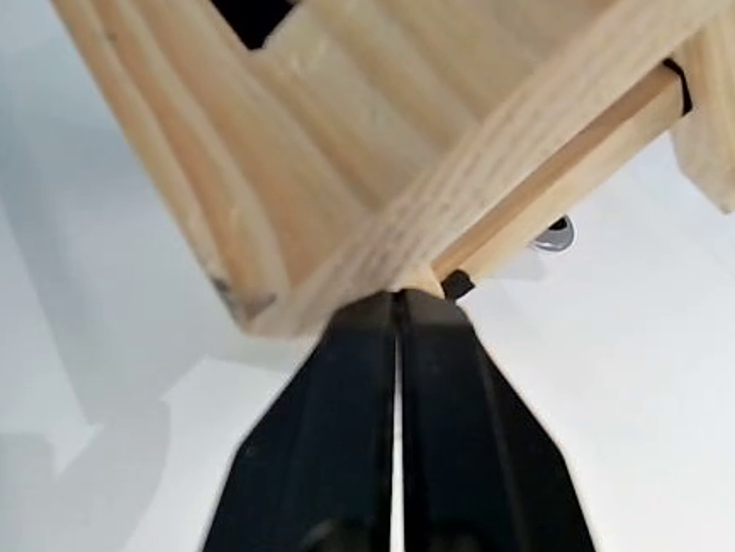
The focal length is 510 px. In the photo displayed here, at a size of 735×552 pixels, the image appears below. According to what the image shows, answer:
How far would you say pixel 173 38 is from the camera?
0.418 ft

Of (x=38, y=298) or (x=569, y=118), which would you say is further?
(x=38, y=298)

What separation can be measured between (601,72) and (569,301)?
0.30m

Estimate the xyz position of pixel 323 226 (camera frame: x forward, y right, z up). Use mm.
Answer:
(101, -9, 10)

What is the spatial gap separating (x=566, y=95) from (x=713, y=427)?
33.4 cm

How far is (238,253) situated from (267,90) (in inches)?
1.39

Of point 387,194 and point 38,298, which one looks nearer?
point 387,194

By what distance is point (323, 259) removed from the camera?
100mm

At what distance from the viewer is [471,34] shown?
0.09 meters

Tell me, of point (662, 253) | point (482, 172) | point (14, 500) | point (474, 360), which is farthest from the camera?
point (662, 253)

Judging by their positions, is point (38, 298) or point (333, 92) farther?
point (38, 298)

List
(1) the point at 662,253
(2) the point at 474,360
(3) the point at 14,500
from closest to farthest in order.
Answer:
(2) the point at 474,360 → (3) the point at 14,500 → (1) the point at 662,253

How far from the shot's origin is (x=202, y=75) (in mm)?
121

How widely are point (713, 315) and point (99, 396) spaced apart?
1.398 feet

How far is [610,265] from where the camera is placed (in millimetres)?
399

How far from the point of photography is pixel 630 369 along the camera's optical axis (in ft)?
1.13

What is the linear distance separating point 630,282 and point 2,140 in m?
0.45

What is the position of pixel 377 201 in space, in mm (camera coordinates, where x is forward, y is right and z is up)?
(96, 2, 14)

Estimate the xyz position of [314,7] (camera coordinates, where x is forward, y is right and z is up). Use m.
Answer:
(0.109, -0.011, 0.055)

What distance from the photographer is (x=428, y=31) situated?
0.315 ft

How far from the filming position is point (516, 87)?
0.09 meters

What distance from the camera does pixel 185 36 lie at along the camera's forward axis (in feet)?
0.41

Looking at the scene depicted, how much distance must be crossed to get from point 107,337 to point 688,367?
0.37 m
